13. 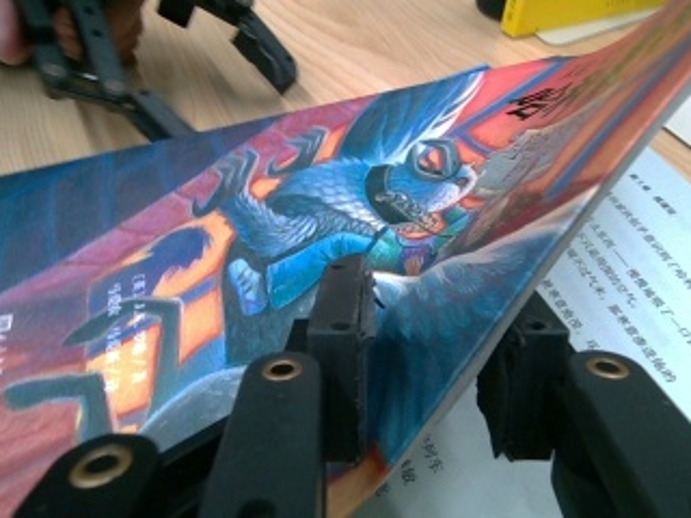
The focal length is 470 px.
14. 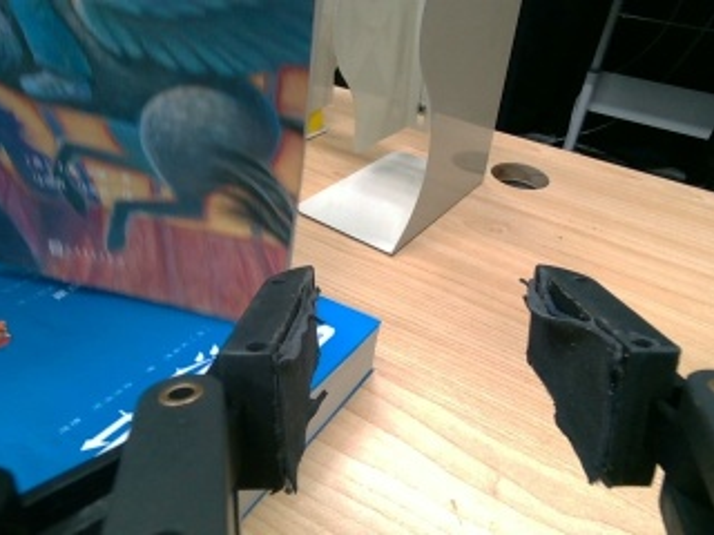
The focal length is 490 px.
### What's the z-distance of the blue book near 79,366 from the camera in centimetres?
18.6 centimeters

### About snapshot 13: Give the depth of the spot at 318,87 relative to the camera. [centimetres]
28.2 centimeters

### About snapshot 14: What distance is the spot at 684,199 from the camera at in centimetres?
38.9 centimeters

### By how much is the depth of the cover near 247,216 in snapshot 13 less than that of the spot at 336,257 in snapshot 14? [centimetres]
14.1 centimeters

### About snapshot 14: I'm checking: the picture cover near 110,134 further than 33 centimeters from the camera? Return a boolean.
false

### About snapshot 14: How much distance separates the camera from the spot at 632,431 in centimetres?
6.8 centimeters

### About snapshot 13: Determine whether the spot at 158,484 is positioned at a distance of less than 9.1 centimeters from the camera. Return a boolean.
true

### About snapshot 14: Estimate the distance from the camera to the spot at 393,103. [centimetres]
39.4 centimeters

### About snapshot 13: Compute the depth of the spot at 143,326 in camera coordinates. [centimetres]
13.7 centimeters

